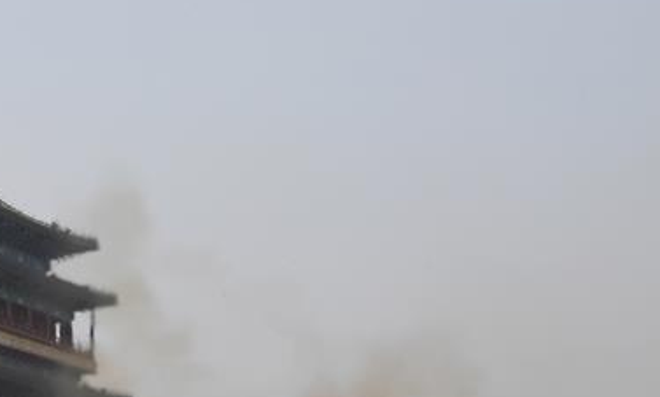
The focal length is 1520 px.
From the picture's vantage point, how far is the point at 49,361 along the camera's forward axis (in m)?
68.6

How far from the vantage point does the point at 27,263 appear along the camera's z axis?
230 feet

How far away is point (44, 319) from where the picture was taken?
235 ft

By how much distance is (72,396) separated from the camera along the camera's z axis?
234ft

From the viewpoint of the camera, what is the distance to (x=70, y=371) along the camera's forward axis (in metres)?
70.6

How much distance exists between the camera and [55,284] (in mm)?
69853

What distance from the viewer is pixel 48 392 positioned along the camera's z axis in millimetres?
68461
